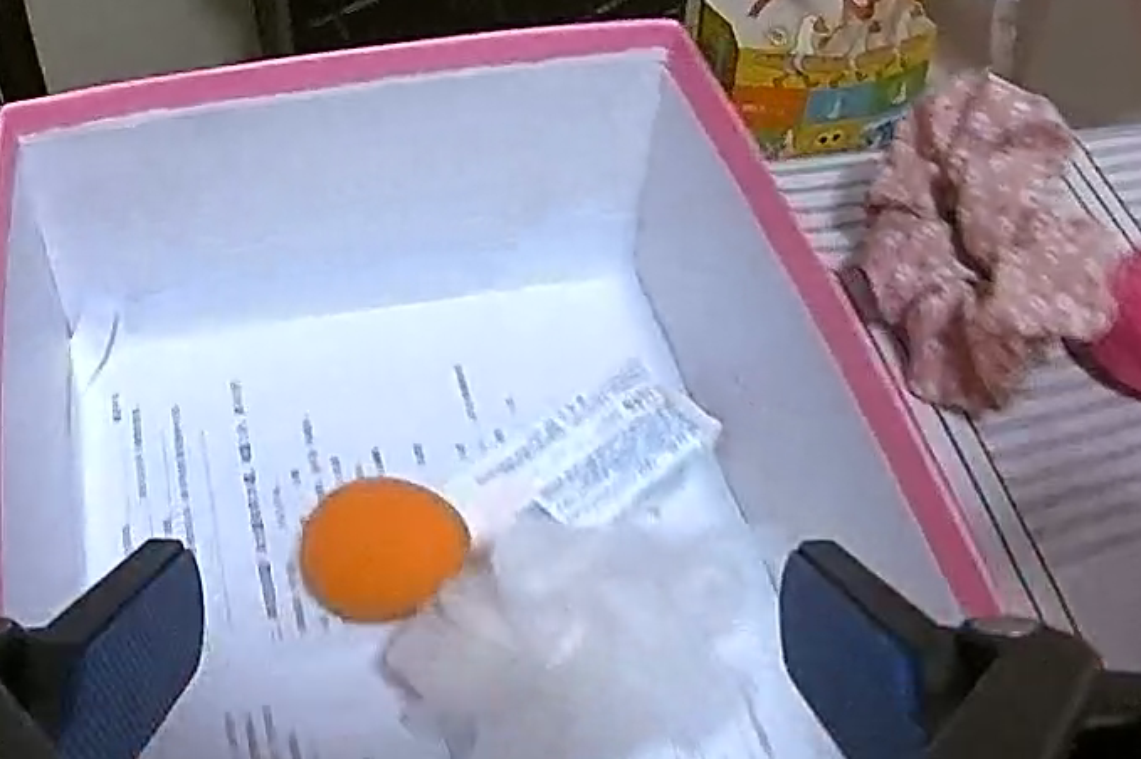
Would a 18 millimeters gap between the fingers be too small for the orange egg-shaped sponge? Write 1 for yes and 0 for no.
1
Answer down or up: on screen, which way is the pink-rimmed box at pixel x=262, y=284 from the orange egg-shaped sponge?
up
